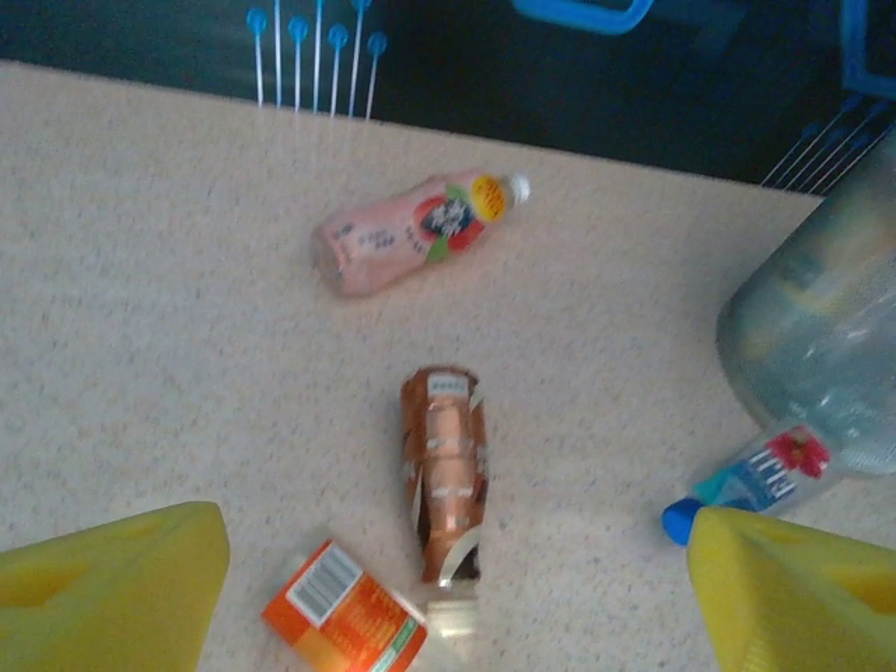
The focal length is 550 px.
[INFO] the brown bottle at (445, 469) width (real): 47 mm
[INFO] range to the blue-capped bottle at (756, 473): 394 mm
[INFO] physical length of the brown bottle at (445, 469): 163 mm
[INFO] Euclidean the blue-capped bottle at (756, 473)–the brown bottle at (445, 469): 233 mm
